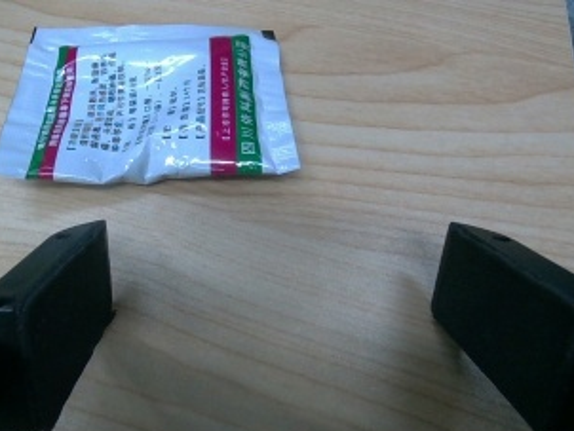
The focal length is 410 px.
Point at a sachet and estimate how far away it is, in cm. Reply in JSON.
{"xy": [147, 105], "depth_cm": 12.3}
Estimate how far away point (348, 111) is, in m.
0.130
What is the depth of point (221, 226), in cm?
11.1
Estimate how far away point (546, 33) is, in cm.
14.7
